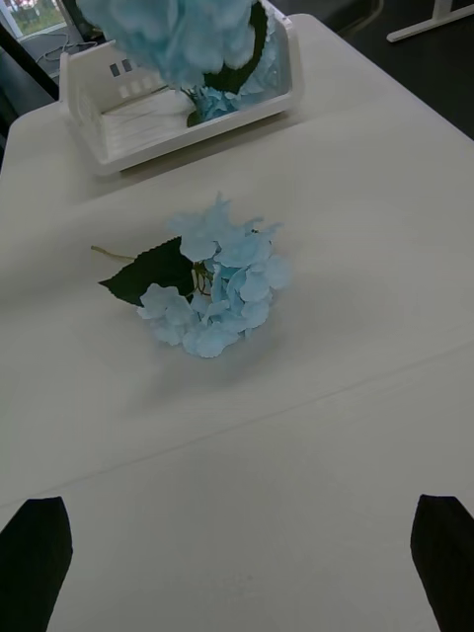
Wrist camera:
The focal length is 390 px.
1. Tell me how far into the scene the spot at (307, 145) sits, measured from the camera.
[a] 108.3 inches [b] 234.6 inches [c] 50.0 inches [d] 23.1 inches
[d]
2. depth from camera for the spot at (369, 214)
[a] 18.8 inches [b] 40.5 inches [c] 188.9 inches [d] 87.5 inches
[a]
3. How much further from the camera does the spot at (55, 393) appear to be than the spot at (188, 280)?
[a] 2.3 inches [b] 1.1 inches
[a]
4. What's the depth to the spot at (351, 251)?
[a] 35.7 inches [b] 17.7 inches [c] 8.8 inches
[b]
